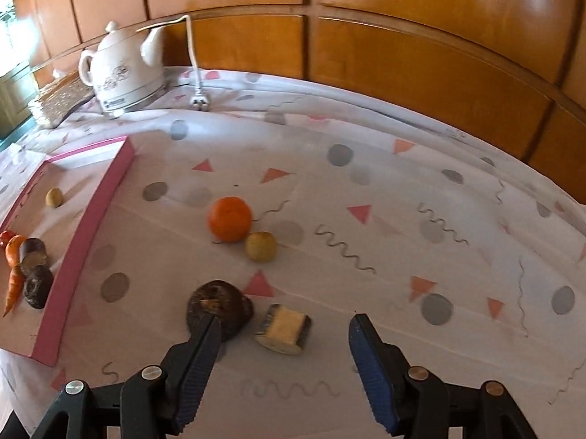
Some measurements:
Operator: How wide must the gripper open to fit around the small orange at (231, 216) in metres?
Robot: about 0.037m
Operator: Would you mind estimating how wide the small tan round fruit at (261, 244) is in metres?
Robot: about 0.025m
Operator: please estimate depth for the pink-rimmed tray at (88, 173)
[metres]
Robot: about 0.314m
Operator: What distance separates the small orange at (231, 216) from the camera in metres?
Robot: about 0.225m
